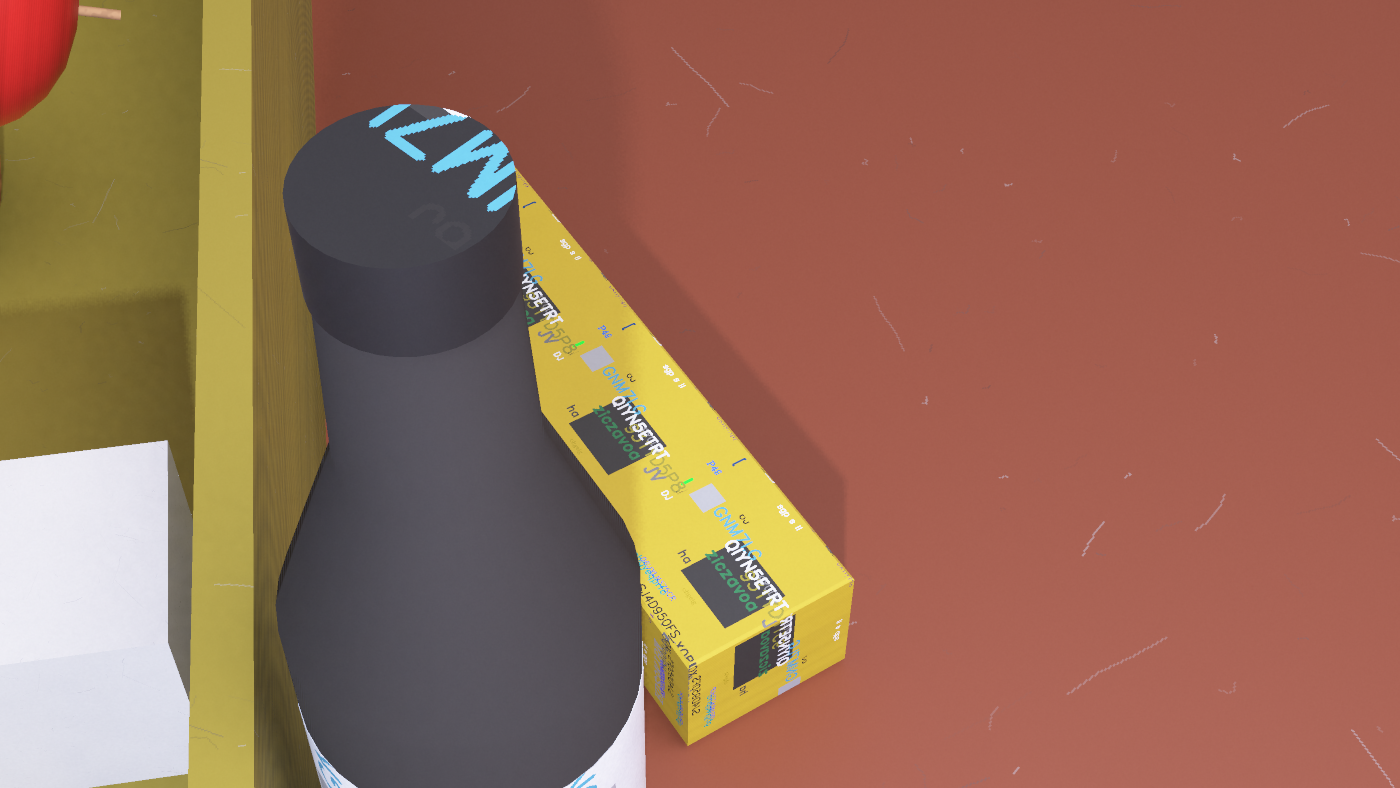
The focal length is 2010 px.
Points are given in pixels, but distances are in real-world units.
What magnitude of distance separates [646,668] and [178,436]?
143 millimetres

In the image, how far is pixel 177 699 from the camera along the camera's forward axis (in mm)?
436

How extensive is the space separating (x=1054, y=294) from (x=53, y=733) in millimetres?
288

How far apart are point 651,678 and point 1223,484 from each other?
0.160 m

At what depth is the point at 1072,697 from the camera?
0.478 meters

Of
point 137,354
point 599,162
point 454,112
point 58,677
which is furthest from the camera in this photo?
point 599,162

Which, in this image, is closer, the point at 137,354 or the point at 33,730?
the point at 33,730

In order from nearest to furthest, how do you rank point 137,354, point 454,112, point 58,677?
point 454,112, point 58,677, point 137,354

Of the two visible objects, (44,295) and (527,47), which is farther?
(527,47)

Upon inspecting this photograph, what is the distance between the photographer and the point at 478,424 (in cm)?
27.8

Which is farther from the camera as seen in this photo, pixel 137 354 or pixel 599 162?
pixel 599 162

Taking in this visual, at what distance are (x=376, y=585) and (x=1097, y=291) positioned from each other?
312mm

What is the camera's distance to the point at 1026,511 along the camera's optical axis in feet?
1.683

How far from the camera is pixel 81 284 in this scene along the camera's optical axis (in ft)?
1.821

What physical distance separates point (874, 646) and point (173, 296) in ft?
0.712

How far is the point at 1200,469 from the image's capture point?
522 mm

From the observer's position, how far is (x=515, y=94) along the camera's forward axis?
2.002 ft

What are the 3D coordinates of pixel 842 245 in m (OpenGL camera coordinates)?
(0.041, 0.042, -0.572)

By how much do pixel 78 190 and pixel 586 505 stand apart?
0.319 metres

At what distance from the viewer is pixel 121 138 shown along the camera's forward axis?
1.942 ft

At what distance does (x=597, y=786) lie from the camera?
0.343m

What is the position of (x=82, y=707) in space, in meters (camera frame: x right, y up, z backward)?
(-0.133, -0.067, -0.432)

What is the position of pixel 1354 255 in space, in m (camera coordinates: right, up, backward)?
(0.186, 0.039, -0.571)
